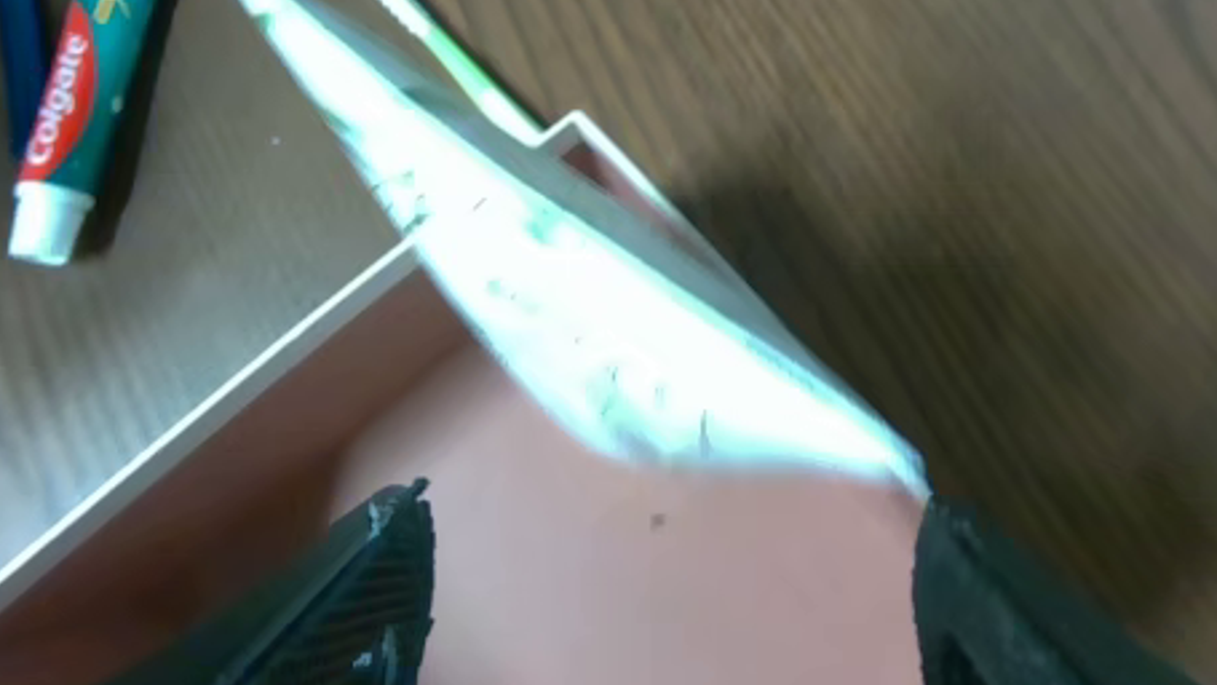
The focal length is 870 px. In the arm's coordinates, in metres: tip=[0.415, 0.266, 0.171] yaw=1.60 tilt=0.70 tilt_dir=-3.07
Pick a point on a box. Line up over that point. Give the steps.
Box: pixel (661, 598)
Spot straight below the gripper: (685, 512)
Error right in the image ≈ -0.007 m
Error up in the image ≈ -0.025 m
Image right, in the arm's axes = (cos(yaw), sin(yaw)) = (cos(1.60), sin(1.60)) = (-0.029, 1.000)
Image up, in the arm's axes = (-sin(yaw), cos(yaw)) = (-1.000, -0.029)
Move = error right · image right + error up · image up = -0.007 · (-0.029, 1.000) + (-0.025) · (-1.000, -0.029) = (0.025, -0.006) m
Goal = tip + move = (0.415, 0.266) + (0.025, -0.006) = (0.440, 0.260) m
Length of the move = √(0.025² + (-0.006)²) = 0.026 m
Lined up already (within 0.02 m)? 0.026 ≥ 0.02, so no
